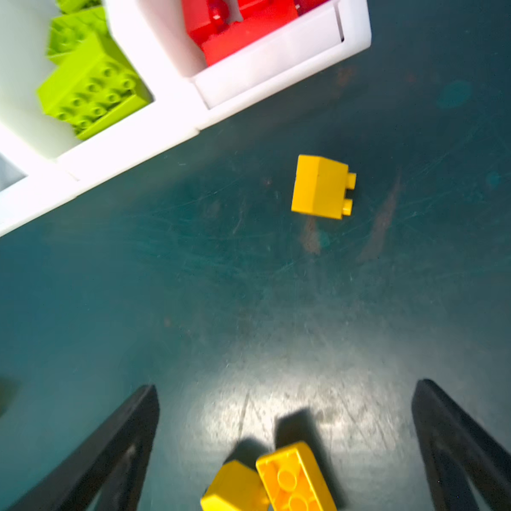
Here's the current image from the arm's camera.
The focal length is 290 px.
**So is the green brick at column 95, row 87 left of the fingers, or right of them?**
left

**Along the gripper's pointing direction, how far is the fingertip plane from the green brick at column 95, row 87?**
166 millimeters

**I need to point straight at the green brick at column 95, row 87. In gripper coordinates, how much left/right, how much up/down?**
left 132 millimeters / up 91 millimeters

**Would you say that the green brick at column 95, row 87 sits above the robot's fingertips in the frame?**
yes

